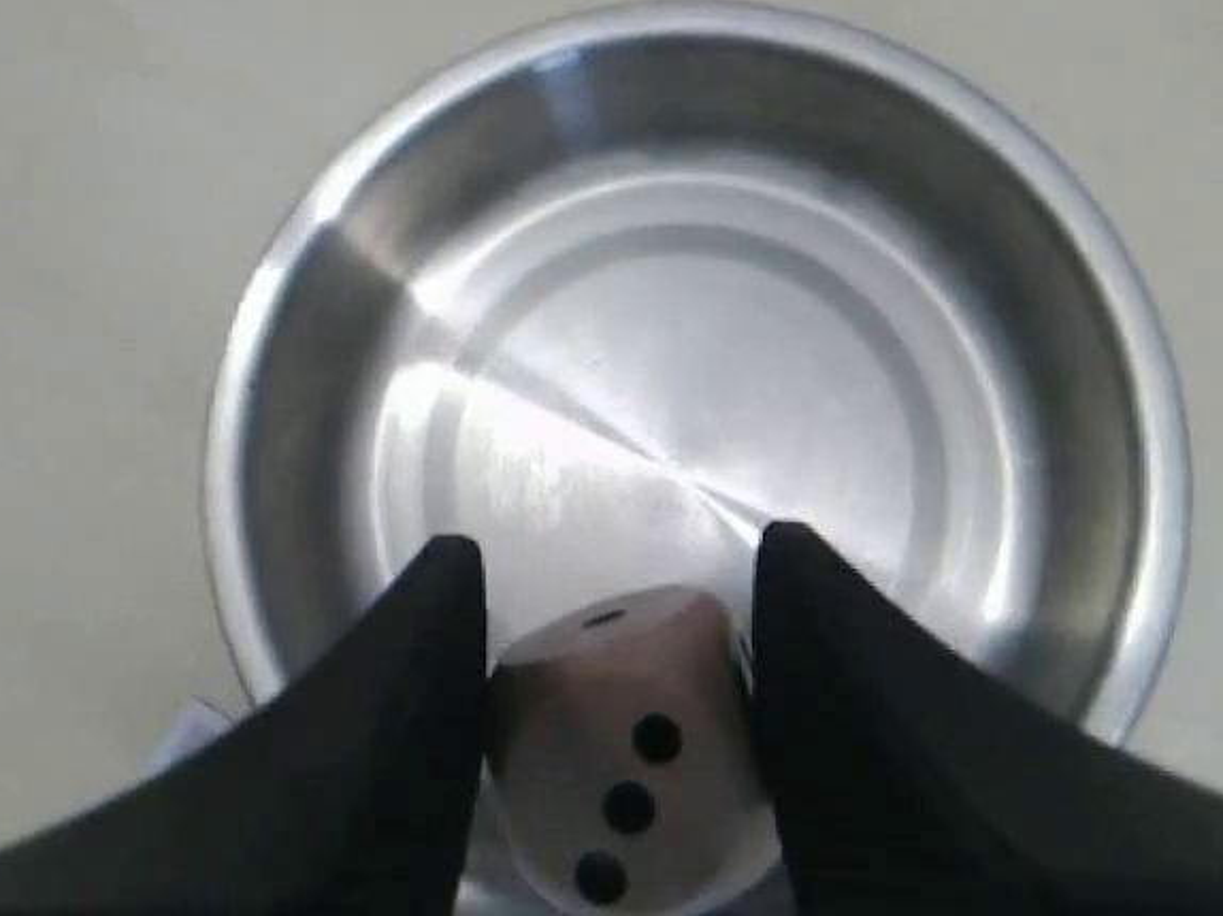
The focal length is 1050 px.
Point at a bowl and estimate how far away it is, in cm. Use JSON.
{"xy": [680, 275], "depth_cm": 24.2}
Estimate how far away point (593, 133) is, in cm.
23.2
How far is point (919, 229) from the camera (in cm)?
22.4
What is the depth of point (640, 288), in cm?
24.2
